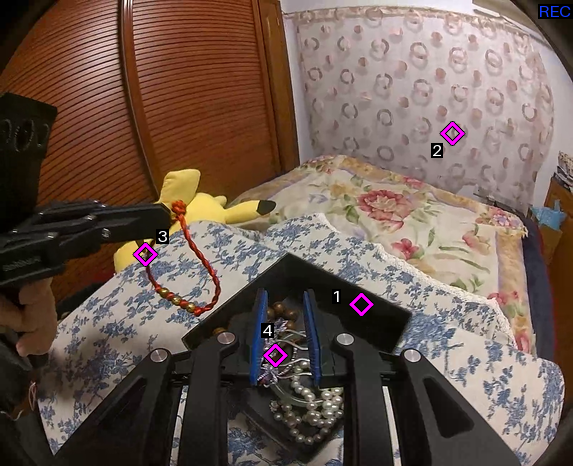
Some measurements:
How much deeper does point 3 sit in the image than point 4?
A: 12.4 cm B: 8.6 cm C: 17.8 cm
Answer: C
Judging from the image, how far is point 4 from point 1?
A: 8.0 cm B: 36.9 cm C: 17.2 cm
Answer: A
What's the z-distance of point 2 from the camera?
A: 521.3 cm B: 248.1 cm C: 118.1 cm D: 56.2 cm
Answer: C
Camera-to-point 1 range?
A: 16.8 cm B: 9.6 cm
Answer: A
